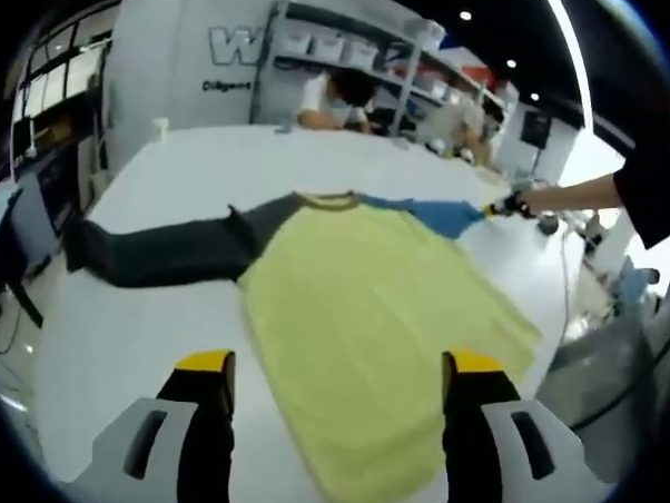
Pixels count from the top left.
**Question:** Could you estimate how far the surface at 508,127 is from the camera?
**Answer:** 359.0 centimeters

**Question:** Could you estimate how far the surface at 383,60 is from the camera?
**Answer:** 234.5 centimeters

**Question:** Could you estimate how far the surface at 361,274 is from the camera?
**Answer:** 29.5 centimeters

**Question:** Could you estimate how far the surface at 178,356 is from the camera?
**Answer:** 16.0 centimeters

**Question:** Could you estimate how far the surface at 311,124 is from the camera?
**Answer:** 98.8 centimeters

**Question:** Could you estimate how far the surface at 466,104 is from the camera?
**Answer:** 143.6 centimeters

